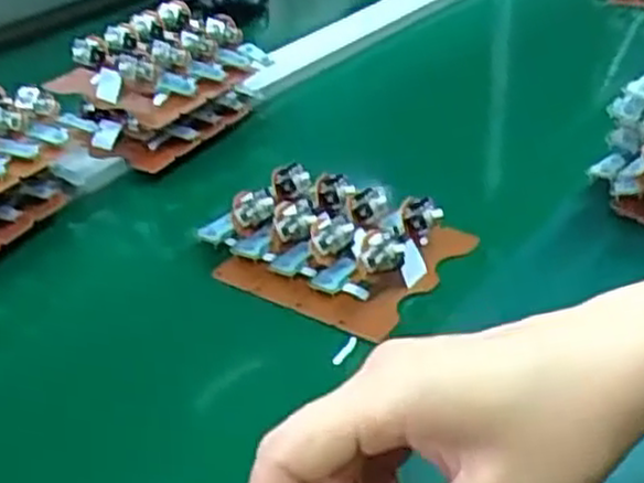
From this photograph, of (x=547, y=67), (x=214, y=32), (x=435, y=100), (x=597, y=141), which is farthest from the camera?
(x=597, y=141)

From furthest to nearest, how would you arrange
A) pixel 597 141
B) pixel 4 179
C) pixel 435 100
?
pixel 597 141
pixel 435 100
pixel 4 179

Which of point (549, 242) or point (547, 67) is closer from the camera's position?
point (549, 242)

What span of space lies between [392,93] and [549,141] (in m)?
0.615

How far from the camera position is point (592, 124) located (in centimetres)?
161.1

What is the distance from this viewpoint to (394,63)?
0.958 metres

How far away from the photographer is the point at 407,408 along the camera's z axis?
0.248 metres

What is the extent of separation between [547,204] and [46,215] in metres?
1.347

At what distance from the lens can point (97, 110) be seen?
637mm

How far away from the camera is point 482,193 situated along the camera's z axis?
1.605 m

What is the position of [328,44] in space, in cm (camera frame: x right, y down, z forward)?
(0.6, -20.5, 87.4)

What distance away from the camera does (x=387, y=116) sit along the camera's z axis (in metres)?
1.129

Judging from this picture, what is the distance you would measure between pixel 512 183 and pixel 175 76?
109.5 cm

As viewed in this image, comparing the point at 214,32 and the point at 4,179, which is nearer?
the point at 4,179

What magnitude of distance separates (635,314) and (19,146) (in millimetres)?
429

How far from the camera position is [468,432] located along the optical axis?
0.812 feet

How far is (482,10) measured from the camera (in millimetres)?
1044

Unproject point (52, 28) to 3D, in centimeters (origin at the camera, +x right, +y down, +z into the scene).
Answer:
(-28.3, -22.4, 88.6)

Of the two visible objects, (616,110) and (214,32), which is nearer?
(616,110)

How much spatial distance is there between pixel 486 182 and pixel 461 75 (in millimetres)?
438

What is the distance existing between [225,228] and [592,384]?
33.1cm

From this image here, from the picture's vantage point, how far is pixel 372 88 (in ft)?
3.273

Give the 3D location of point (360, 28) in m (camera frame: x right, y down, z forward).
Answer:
(0.042, -0.234, 0.920)
